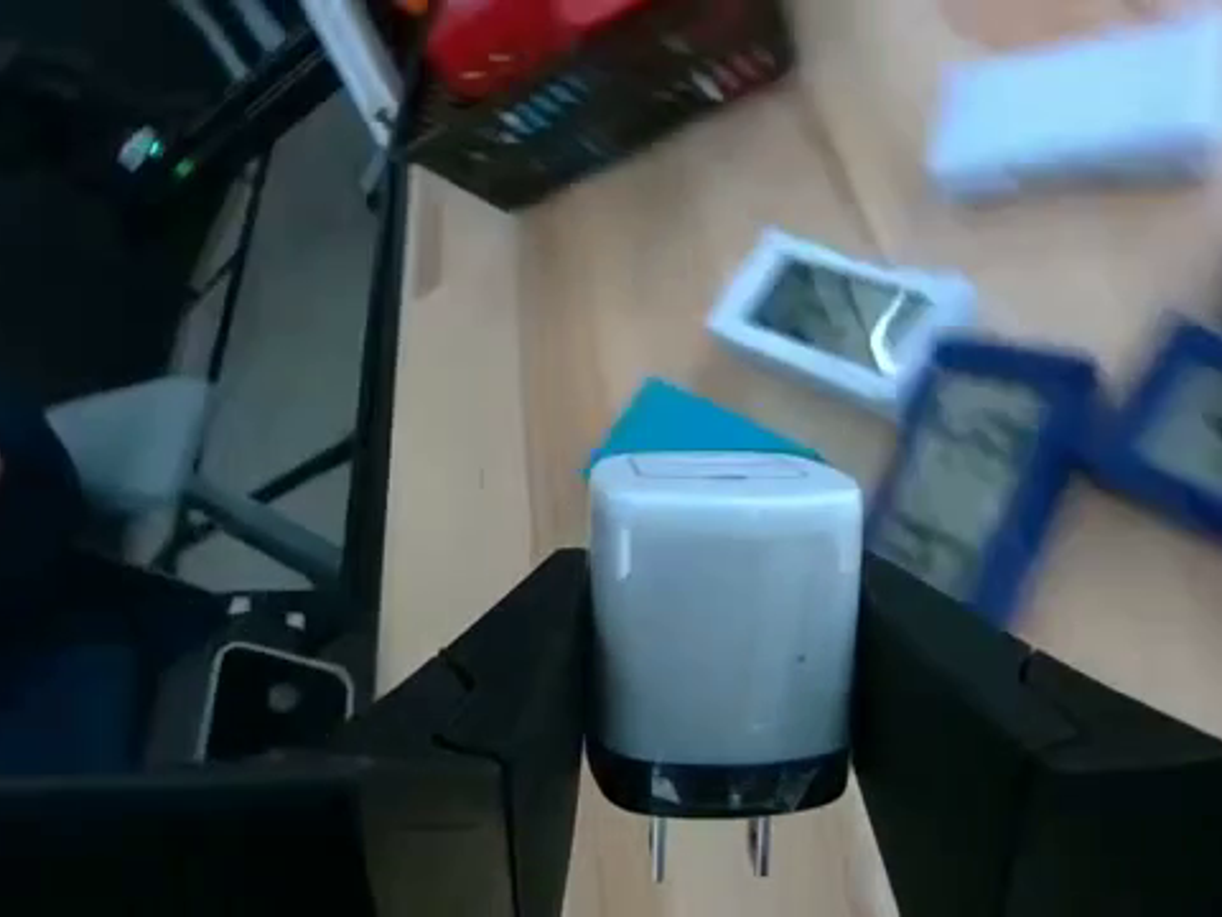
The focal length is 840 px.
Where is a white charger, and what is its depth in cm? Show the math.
Position in the image: (724, 625)
Endpoints: (596, 664), (851, 664)
Size in pixels = 851 − 596 = 255 px
Actual size ≈ 2.6 cm
Distance = focal length × actual size ÷ size in pixels = 840 × 2.6 ÷ 255 = 8.6 cm
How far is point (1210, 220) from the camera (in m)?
0.18
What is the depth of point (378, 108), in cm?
42.6
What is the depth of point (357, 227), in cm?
227.7
